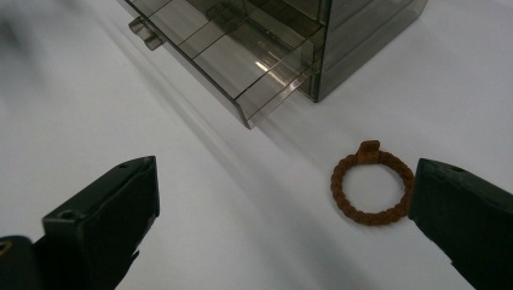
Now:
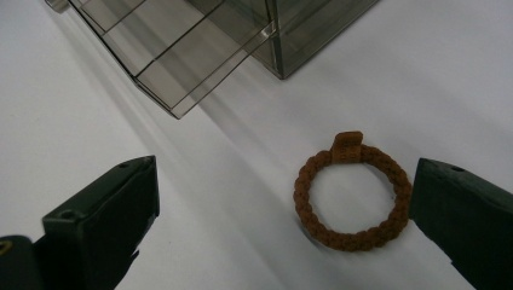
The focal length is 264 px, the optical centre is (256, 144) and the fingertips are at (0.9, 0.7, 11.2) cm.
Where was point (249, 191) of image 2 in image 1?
[296, 184]
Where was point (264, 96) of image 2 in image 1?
[302, 114]
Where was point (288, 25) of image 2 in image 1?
[327, 65]
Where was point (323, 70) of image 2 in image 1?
[347, 96]
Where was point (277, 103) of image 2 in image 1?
[312, 119]
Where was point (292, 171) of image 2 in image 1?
[328, 169]
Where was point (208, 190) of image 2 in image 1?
[264, 184]
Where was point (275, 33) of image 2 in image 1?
[318, 71]
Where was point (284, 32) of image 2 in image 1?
[324, 69]
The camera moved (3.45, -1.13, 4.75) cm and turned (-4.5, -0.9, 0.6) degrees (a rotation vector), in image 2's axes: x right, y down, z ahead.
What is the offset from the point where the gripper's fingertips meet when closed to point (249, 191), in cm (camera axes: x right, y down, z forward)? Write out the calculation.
In image 1: (296, 184)
Lens distortion: small
With the camera's turn undone = (296, 184) rotated by (4.5, 0.9, -0.6) degrees = (300, 163)
Disparity in x = 300 - 249 = 51 px
Pixels from centre = 300 - 256 = 44 px
Depth = (focal length * move right - pixels from centre * move ahead) / disparity = (264 * 3.45 - 44 * 4.75) / 51 = (910.8 - 209) / 51 = 701.8 / 51 = 13.8 cm
Right of the camera = (x - centre x) * depth / focal length = (249 - 256) * 13.8 / 264 = -0.4 cm
Down from the camera = (y - centre y) * depth / focal length = (191 - 144) * 13.8 / 264 = 2.5 cm
Offset = (right, down, depth) - fingertips = (-0.4, 2.5, 13.8) - (0.9, 0.7, 11.2) = (-1.3, 1.8, 2.6) cm
Is that point where the fingertips would close? no
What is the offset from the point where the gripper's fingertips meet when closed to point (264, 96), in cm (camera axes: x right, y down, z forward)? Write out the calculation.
In image 1: (302, 114)
Lens distortion: small
With the camera's turn undone = (302, 114) rotated by (4.5, 0.9, -0.6) degrees = (306, 92)
Disparity in x = 306 - 264 = 42 px
Pixels from centre = 306 - 256 = 50 px
Depth = (focal length * move right - pixels from centre * move ahead) / disparity = (264 * 3.45 - 50 * 4.75) / 42 = (910.8 - 237.5) / 42 = 673.3 / 42 = 16.0 cm
Right of the camera = (x - centre x) * depth / focal length = (264 - 256) * 16.0 / 264 = 0.5 cm
Down from the camera = (y - centre y) * depth / focal length = (96 - 144) * 16.0 / 264 = -2.9 cm
Offset = (right, down, depth) - fingertips = (0.5, -2.9, 16.0) - (0.9, 0.7, 11.2) = (-0.4, -3.6, 4.8) cm
Is that point where the fingertips would close? no
